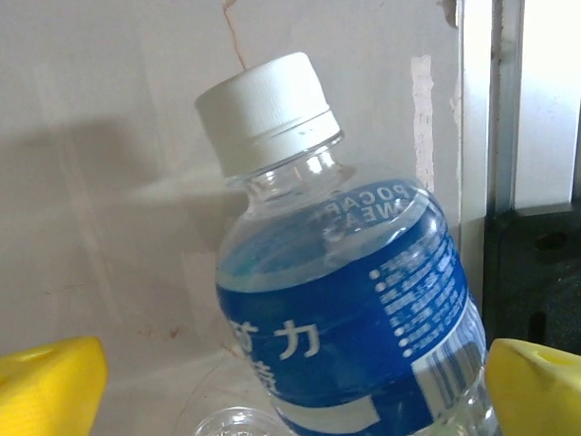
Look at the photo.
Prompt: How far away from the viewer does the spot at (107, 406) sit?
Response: 15.9 centimetres

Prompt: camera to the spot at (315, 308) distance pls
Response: 7.8 centimetres

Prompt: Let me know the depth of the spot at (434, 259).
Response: 7.9 centimetres

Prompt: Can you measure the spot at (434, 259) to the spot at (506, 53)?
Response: 8.2 centimetres

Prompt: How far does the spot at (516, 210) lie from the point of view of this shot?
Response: 13.7 centimetres

